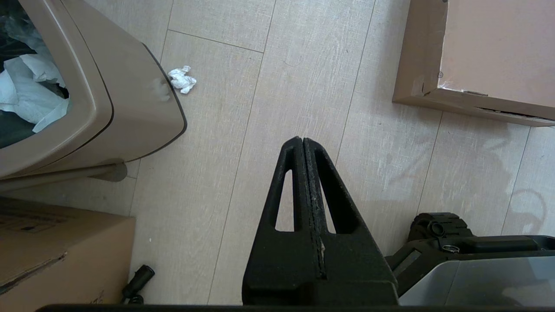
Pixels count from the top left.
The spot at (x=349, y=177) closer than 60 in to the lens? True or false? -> True.
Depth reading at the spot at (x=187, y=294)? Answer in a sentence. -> The estimated depth of the spot at (x=187, y=294) from the camera is 24.7 in.
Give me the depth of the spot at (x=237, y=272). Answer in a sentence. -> From the viewpoint of this photo, the spot at (x=237, y=272) is 24.5 in away.
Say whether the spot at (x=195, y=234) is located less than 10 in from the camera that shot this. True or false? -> False.
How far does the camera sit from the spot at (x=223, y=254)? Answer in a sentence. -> The depth of the spot at (x=223, y=254) is 24.4 in.
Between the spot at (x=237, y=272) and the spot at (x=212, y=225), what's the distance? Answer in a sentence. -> Measured point to point, the spot at (x=237, y=272) and the spot at (x=212, y=225) are 4.7 in apart.
